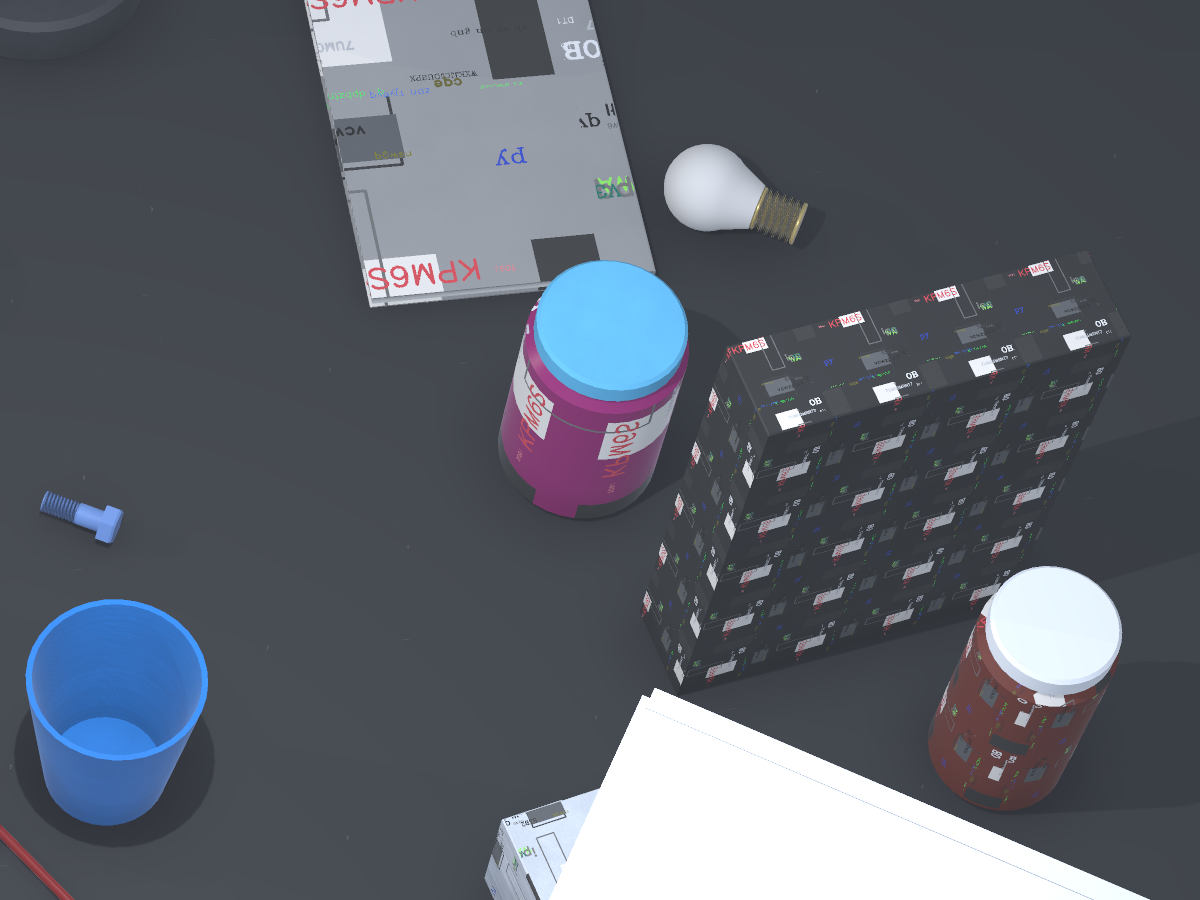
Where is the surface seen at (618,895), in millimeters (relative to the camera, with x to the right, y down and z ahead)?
(8, 184, 1933)

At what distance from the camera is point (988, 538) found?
2.479 metres

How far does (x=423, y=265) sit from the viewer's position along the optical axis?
2.604 metres

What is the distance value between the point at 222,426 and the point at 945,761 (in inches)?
16.97

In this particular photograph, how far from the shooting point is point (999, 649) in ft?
7.801

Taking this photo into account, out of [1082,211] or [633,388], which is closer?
[633,388]

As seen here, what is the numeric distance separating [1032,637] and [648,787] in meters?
0.468

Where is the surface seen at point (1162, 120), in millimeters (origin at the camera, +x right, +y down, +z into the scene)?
(329, -193, 2744)

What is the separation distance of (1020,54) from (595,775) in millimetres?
553

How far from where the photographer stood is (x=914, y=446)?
7.689 ft

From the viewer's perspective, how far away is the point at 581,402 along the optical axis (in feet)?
8.024

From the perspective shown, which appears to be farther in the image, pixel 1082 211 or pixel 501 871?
pixel 1082 211

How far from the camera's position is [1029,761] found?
2439 millimetres

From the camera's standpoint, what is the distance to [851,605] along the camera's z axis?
2.486 metres

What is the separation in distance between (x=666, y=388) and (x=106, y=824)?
36.9 centimetres

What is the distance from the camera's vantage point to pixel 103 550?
8.183ft

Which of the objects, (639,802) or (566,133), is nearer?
(639,802)
